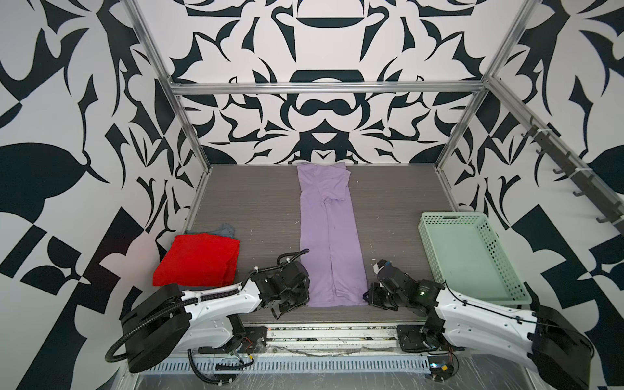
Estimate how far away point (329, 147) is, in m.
1.195
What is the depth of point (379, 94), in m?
1.004
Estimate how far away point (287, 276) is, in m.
0.657
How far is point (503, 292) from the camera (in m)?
0.850
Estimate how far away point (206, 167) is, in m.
1.259
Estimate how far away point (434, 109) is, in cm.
104.9
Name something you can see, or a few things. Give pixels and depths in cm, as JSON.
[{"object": "aluminium frame crossbar", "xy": [468, 85], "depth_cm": 98.2}]
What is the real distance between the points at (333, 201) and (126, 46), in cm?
89.7
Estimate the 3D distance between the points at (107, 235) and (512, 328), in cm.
97.0
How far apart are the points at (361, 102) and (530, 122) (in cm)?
56.6
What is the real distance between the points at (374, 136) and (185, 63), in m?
0.827
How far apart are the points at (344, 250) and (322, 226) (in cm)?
12.9
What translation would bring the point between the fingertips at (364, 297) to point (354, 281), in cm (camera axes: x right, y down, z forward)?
-3.0, -4.3, 3.4
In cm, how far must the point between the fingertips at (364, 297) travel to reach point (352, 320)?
8.5
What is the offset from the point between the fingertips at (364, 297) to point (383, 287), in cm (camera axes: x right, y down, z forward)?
4.2, -6.4, -7.4
